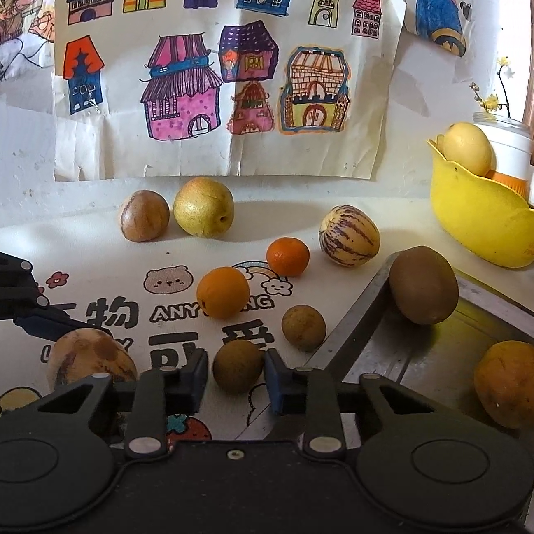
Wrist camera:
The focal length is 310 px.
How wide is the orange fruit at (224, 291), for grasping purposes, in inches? 1.3 in
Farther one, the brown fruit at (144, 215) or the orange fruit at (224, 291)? the brown fruit
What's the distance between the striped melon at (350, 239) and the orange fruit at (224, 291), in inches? 4.3 in
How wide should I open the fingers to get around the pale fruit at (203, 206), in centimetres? 5.4 cm
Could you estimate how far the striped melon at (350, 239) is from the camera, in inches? 8.9 in
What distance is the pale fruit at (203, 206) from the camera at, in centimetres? 24.5 cm
